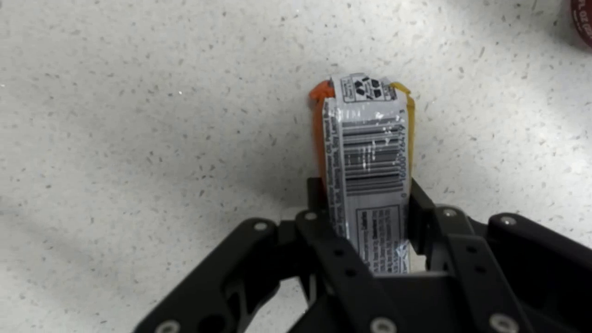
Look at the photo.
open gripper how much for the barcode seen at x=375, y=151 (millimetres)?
26 millimetres
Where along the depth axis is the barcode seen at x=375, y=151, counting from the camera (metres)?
0.140 metres
